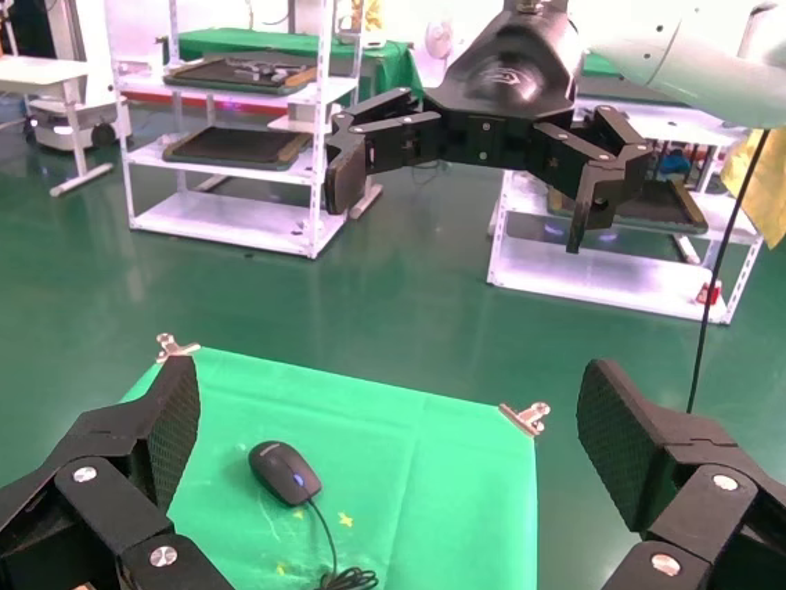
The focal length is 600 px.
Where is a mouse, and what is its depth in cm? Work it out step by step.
Location: (287, 477)
Edge pixels: (257, 444), (311, 498)
Size in pixels = √((311 − 257)² + (498 − 444)²) = 76 px
Physical size ≈ 10.9 cm
Distance = focal length × physical size ÷ size in pixels = 600 × 10.9 ÷ 76 = 86.1 cm
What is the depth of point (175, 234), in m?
2.871
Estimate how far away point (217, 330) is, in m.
2.220
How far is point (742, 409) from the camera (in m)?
1.895
